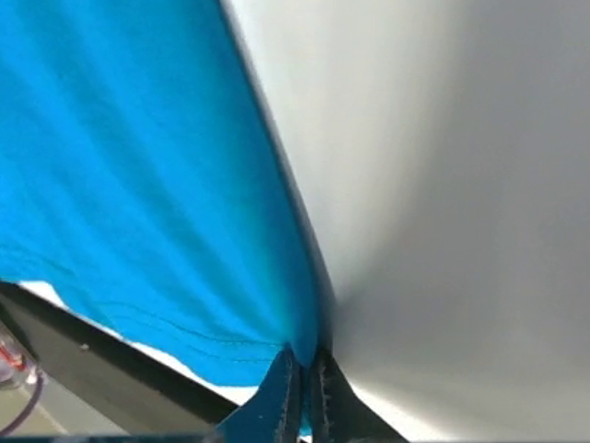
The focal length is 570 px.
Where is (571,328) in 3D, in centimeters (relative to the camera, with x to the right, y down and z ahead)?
(4.6, 1.8, 9.2)

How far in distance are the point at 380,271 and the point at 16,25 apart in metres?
0.11

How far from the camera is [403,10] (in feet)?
0.26

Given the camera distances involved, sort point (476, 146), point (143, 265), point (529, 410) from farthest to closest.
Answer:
point (143, 265), point (529, 410), point (476, 146)

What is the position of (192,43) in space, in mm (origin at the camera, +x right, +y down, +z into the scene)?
(-19, -33, 111)

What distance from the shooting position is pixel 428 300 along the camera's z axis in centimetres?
11.4

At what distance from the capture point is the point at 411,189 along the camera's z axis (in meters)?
0.10

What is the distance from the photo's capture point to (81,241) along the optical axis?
20.2 cm

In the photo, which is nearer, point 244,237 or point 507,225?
point 507,225

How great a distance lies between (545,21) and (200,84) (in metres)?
0.07

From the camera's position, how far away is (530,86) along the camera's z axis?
2.83 inches

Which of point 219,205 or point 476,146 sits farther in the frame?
point 219,205

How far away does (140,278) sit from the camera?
0.19 metres

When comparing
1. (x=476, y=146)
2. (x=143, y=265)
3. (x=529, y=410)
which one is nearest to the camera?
(x=476, y=146)

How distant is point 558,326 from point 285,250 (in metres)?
0.06

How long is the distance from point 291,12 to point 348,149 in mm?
24

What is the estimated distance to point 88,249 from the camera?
20.3 cm

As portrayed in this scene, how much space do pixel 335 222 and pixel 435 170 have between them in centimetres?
3.1

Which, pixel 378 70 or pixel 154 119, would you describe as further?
pixel 154 119

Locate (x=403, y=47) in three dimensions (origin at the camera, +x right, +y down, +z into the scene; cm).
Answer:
(1.5, -2.4, 8.1)

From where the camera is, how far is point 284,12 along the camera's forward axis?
0.304 feet

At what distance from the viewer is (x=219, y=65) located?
4.36 inches

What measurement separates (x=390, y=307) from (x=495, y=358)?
2.5 cm
